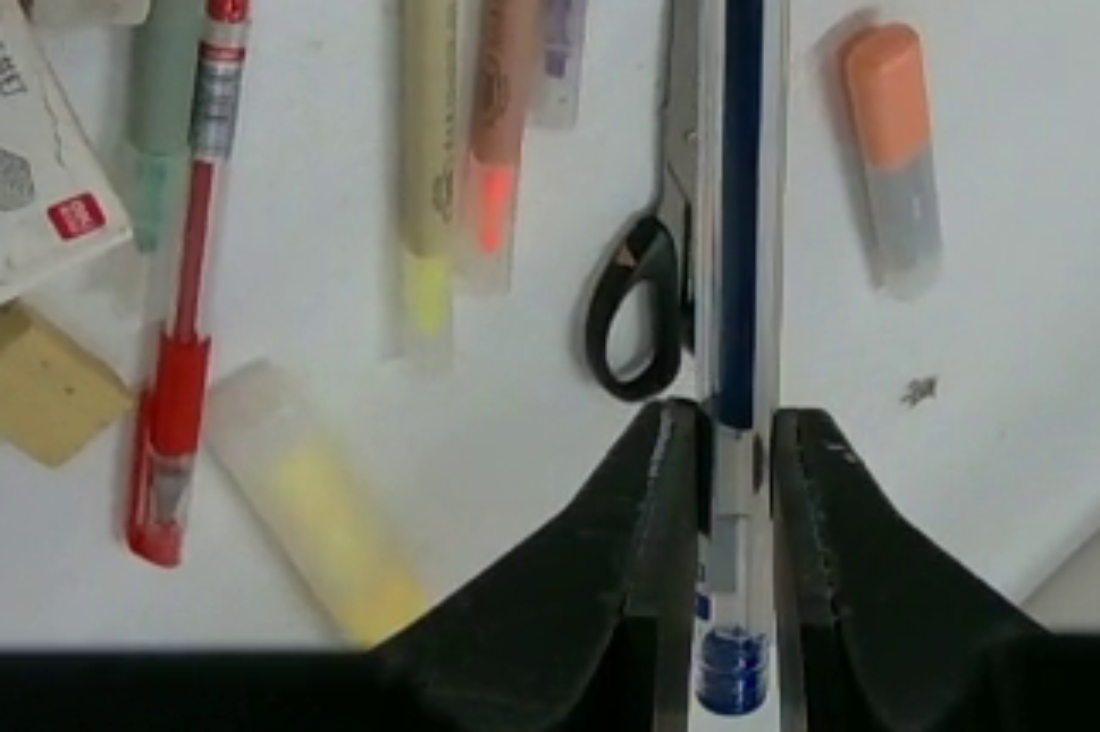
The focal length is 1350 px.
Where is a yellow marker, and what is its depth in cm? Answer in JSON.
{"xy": [328, 502], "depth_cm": 33.5}
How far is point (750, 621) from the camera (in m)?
0.143
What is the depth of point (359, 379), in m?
0.334
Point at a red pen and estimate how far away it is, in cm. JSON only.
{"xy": [182, 291], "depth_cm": 28.4}
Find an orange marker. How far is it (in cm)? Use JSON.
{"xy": [887, 151], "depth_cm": 39.9}
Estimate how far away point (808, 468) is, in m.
0.119
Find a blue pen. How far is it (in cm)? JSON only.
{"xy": [750, 49], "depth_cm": 12.2}
